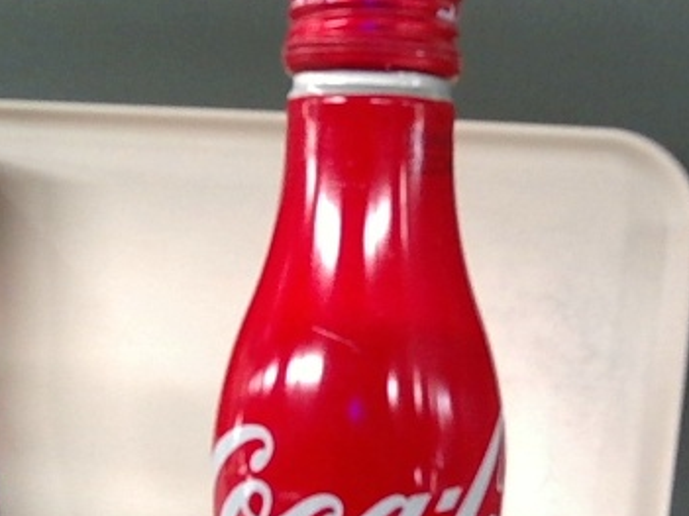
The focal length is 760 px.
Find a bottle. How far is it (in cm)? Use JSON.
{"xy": [362, 416], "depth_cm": 10.8}
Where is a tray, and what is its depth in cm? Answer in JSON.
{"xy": [585, 360], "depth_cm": 27.2}
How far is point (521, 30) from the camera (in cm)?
28.1
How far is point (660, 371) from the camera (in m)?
0.27
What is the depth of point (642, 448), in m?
0.27
